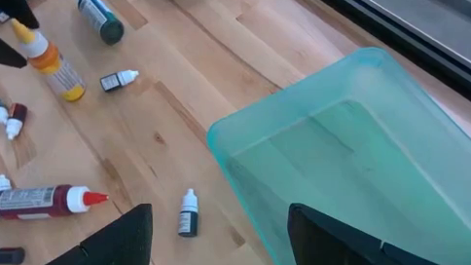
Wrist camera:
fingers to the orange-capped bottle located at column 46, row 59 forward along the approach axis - 28cm
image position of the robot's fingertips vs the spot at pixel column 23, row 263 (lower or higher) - higher
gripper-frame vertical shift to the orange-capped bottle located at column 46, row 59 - up by 5cm
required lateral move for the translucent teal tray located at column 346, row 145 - right
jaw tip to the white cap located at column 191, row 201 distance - 22cm
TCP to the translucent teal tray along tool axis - 23cm
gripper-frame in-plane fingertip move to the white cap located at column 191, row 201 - left by 2cm and down by 9cm
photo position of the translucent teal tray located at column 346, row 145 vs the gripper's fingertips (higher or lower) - higher
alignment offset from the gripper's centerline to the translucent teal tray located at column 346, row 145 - right by 15cm and down by 4cm
